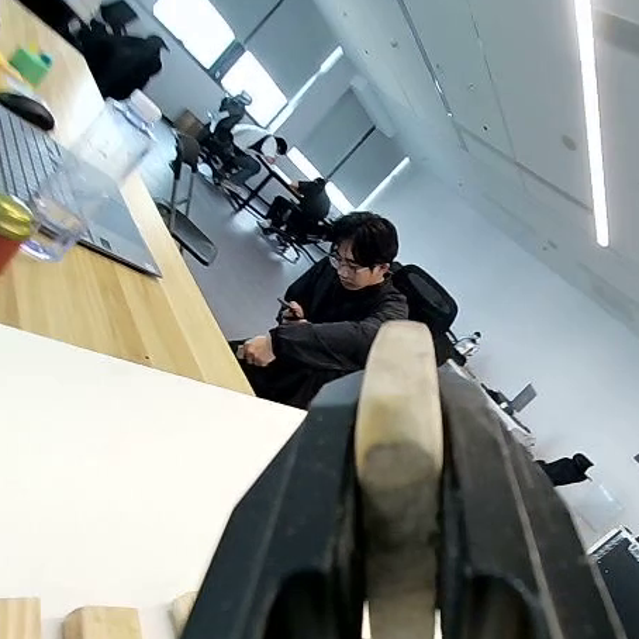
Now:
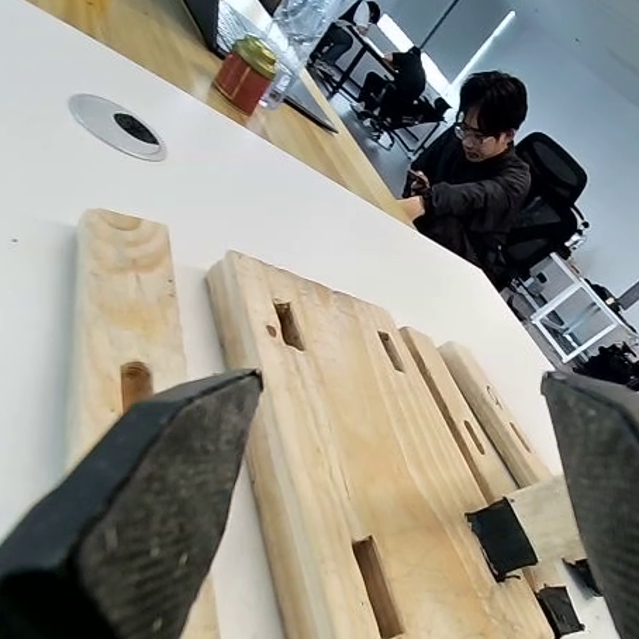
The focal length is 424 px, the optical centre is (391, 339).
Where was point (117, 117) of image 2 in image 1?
out of view
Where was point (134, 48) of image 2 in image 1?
out of view
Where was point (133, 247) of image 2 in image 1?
out of view
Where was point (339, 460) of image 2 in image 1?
out of view
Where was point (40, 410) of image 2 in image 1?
out of view
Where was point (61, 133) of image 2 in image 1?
out of view
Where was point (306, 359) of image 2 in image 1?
out of view
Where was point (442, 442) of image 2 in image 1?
out of view
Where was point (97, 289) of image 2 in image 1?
out of view
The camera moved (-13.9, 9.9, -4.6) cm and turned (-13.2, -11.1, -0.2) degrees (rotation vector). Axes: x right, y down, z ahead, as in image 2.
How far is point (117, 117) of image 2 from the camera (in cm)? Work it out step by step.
In image 1: out of view, so can't triangulate
Depth by eye ~ 27.8 cm
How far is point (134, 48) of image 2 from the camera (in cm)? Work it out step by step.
In image 1: out of view, so can't triangulate
Depth by eye ~ 39.9 cm
